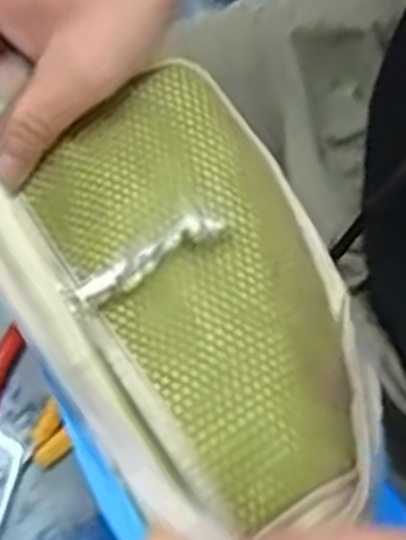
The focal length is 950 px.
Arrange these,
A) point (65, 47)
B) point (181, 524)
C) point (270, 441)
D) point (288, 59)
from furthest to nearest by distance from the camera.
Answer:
1. point (288, 59)
2. point (65, 47)
3. point (270, 441)
4. point (181, 524)

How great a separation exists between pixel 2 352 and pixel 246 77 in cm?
23.4

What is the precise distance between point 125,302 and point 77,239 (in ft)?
0.13

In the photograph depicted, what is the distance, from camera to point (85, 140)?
0.39 meters

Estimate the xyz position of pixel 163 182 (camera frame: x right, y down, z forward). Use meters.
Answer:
(-0.015, -0.032, 0.371)

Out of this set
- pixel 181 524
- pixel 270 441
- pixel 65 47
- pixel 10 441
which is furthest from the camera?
pixel 10 441

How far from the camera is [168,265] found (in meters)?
0.35

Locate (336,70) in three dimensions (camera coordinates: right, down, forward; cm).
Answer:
(7.7, -11.2, 56.7)

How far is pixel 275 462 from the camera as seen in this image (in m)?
0.31

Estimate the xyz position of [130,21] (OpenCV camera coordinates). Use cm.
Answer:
(-2.7, -9.3, 38.2)

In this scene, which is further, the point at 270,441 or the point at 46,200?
the point at 46,200

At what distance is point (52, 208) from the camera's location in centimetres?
38.4

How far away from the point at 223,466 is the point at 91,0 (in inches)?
7.11

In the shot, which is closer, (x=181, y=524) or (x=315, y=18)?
(x=181, y=524)

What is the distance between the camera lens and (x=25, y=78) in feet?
1.26

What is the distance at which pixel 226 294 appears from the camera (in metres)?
0.34

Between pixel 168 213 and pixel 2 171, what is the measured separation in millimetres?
72

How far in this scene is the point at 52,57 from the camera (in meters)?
0.37

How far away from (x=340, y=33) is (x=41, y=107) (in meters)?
0.25

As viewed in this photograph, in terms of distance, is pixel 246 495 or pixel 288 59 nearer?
pixel 246 495

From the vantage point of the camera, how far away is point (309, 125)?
0.57 meters

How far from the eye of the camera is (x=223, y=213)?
0.36m
